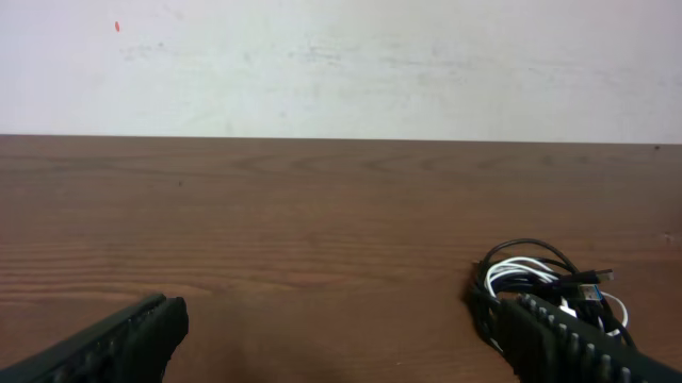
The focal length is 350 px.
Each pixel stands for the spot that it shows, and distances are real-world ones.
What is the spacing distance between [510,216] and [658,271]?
0.521 ft

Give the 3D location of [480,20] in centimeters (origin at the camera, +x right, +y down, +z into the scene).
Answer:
(22.0, -27.7, 55.4)

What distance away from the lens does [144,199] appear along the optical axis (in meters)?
0.413

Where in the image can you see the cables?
(544, 276)

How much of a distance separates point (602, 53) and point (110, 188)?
81.9 centimetres

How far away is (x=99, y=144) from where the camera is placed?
0.524 metres

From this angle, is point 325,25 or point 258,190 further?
point 325,25

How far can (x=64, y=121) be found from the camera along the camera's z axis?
20.60 inches

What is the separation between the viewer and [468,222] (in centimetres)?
43.0

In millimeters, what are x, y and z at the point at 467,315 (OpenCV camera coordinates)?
(110, 110, 308)

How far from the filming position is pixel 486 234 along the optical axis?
413 millimetres

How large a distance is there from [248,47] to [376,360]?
0.459m

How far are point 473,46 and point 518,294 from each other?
422 millimetres

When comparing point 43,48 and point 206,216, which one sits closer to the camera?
point 206,216

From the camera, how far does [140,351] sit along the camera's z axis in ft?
0.264

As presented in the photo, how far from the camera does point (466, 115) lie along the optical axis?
0.630 metres

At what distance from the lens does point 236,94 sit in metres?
0.545

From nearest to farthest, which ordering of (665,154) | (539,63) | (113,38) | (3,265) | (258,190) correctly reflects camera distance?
(3,265)
(258,190)
(113,38)
(539,63)
(665,154)
